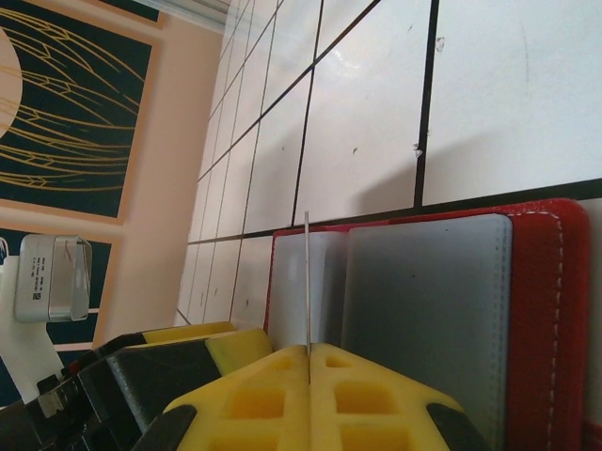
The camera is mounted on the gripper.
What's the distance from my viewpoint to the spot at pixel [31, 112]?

56.4cm

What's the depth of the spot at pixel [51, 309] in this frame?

17.1cm

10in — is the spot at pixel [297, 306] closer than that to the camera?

Yes

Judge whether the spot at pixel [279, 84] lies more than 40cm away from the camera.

No

